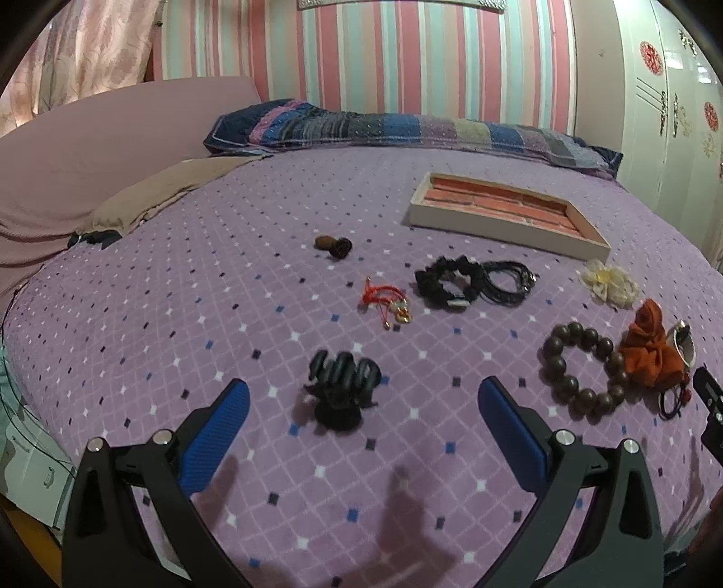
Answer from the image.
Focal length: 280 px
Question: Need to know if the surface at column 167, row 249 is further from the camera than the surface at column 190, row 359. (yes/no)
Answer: Yes

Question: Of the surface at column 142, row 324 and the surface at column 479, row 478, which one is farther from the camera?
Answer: surface at column 142, row 324

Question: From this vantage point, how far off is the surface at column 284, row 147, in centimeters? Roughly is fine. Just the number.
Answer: 117

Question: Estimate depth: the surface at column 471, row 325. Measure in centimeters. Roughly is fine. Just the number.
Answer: 23

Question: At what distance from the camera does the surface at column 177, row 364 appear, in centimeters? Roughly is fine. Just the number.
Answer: 21

